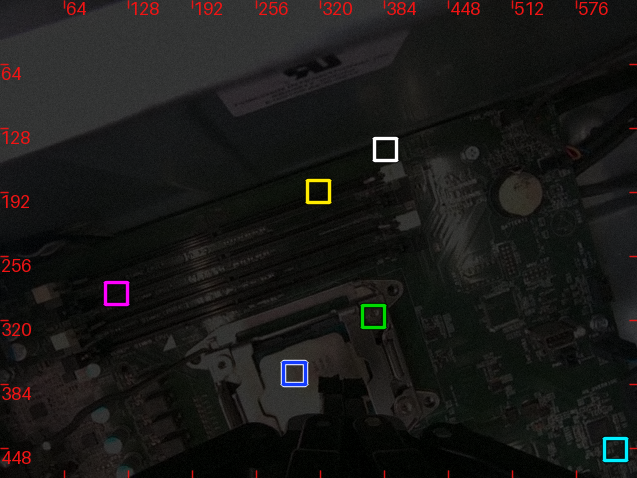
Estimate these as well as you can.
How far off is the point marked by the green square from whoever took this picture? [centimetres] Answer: 17.5
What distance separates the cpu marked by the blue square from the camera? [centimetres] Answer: 17.4
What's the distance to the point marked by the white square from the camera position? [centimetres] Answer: 17.6
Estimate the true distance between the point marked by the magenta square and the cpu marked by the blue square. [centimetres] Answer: 8.7
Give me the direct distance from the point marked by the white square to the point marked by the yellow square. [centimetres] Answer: 3.6
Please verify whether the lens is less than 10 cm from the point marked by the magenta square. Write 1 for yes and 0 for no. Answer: 0
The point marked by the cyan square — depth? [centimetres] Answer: 19.2
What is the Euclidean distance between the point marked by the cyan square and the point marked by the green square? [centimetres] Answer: 14.1
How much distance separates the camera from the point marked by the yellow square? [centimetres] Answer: 17.5
